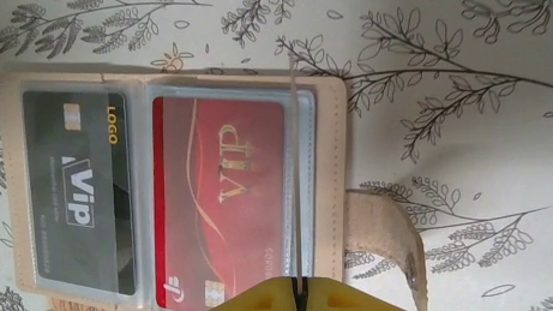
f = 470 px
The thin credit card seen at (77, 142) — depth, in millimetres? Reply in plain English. Seen from the camera, the thin credit card seen at (77, 142) lies at a depth of 193 millimetres.
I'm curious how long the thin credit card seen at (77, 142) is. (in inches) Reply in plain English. In real life, the thin credit card seen at (77, 142) is about 3.3 inches long.
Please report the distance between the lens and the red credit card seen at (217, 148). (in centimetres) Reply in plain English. Along the camera's viewing axis, the red credit card seen at (217, 148) is 17.3 centimetres out.
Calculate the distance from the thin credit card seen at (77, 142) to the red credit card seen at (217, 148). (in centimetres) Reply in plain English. The vector from the thin credit card seen at (77, 142) to the red credit card seen at (217, 148) has a length of 6.5 centimetres.
